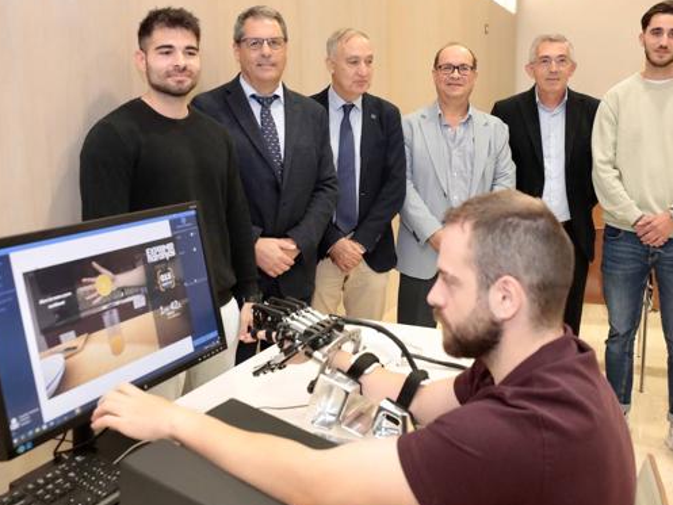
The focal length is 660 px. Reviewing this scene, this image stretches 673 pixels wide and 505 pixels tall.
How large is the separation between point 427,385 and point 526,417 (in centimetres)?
54

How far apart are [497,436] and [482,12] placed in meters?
6.11

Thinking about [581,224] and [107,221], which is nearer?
[107,221]

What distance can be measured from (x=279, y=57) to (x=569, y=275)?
1.73 meters

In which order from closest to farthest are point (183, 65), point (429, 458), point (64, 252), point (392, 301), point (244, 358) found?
point (429, 458) < point (64, 252) < point (183, 65) < point (244, 358) < point (392, 301)

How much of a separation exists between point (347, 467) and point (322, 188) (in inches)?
70.5

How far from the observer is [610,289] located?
2.88 m

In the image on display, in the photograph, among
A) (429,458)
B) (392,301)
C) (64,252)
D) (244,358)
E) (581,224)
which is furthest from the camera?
(392,301)

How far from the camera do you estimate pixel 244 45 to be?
97.8 inches

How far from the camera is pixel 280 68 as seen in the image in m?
2.50

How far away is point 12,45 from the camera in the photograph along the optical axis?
1.92 meters

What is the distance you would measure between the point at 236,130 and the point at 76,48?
1.94ft

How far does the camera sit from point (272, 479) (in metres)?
0.93

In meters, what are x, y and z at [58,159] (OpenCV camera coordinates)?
(-0.86, -0.29, 2.09)

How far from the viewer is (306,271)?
260 centimetres

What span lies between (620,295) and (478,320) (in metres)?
2.07

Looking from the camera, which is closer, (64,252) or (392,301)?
(64,252)

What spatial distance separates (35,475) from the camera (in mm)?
1218

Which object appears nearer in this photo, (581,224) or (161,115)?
(161,115)

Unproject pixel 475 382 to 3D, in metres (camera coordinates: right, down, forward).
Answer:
(0.27, 0.25, 1.27)

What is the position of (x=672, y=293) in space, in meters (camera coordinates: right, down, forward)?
(1.41, 0.17, 2.74)

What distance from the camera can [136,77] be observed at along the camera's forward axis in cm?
237

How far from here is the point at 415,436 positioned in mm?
914
